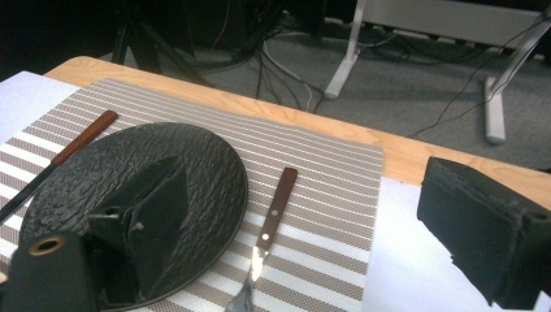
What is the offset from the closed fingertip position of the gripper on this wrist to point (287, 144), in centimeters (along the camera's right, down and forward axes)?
(0.7, -2.0, 24.7)

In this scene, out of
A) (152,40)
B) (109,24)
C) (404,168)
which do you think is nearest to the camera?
(404,168)

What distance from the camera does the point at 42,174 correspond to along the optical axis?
0.317 metres

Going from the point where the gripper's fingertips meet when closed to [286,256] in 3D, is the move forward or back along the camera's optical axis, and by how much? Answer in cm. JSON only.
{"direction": "forward", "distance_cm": 14.9}

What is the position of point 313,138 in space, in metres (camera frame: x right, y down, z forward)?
(0.051, -0.023, 0.374)

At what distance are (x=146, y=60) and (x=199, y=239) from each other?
4.795 feet

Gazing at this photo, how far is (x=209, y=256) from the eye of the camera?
0.239m

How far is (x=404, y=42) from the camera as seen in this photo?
1.806 m

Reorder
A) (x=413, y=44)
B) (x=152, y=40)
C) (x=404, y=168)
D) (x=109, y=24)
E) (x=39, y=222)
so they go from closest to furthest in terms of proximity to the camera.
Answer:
(x=39, y=222) < (x=404, y=168) < (x=109, y=24) < (x=152, y=40) < (x=413, y=44)

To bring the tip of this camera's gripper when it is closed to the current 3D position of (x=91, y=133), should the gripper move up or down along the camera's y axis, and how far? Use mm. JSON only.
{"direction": "up", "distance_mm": 35}

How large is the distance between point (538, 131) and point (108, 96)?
170.0 centimetres

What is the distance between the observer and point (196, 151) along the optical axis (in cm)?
32.4

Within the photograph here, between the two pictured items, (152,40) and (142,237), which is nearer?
(142,237)

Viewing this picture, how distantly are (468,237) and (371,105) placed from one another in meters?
1.423

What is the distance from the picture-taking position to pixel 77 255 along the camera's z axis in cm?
5.5

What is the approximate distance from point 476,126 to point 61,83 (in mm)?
1542

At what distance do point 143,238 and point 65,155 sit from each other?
341 mm

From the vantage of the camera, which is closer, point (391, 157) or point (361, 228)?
point (361, 228)

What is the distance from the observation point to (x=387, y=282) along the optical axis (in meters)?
0.247

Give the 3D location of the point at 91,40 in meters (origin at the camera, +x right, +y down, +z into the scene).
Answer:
(-0.792, -0.496, 1.210)

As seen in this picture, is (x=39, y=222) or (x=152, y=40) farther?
(x=152, y=40)

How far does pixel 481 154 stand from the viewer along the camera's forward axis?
1.201 metres

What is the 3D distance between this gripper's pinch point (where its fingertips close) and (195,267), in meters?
0.166

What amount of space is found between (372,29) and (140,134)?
189.2 centimetres

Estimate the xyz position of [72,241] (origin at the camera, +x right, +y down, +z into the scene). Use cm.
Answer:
(-4.3, 1.8, 5.9)

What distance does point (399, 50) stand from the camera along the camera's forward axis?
5.728ft

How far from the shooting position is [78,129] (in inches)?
14.61
